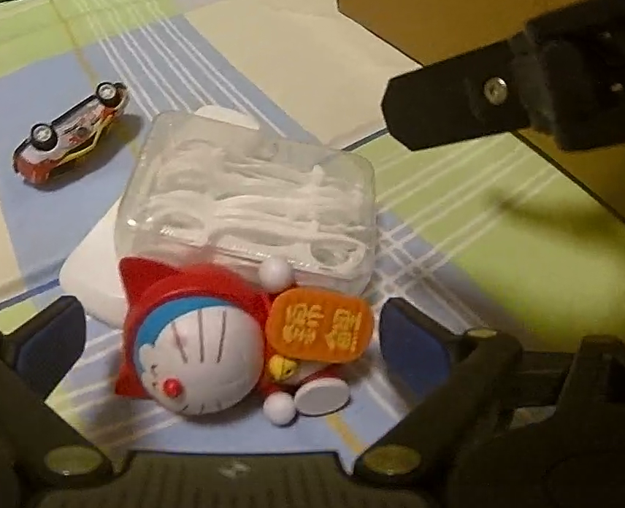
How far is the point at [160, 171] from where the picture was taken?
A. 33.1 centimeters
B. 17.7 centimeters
B
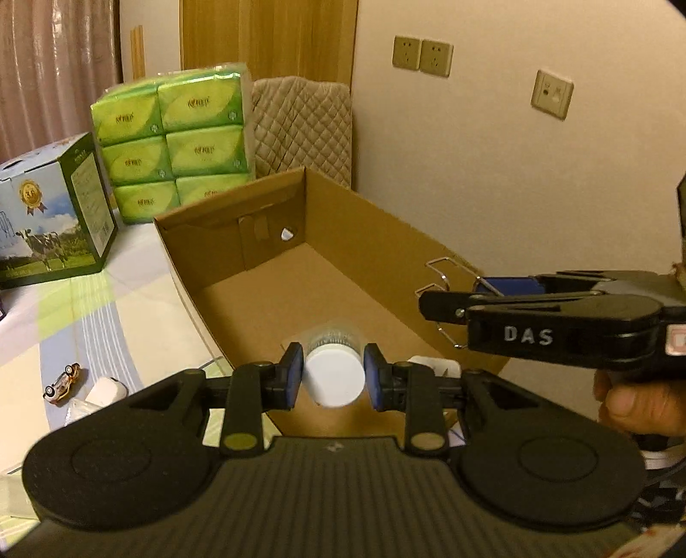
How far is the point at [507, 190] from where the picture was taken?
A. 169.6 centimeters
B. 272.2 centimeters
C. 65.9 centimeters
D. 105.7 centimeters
C
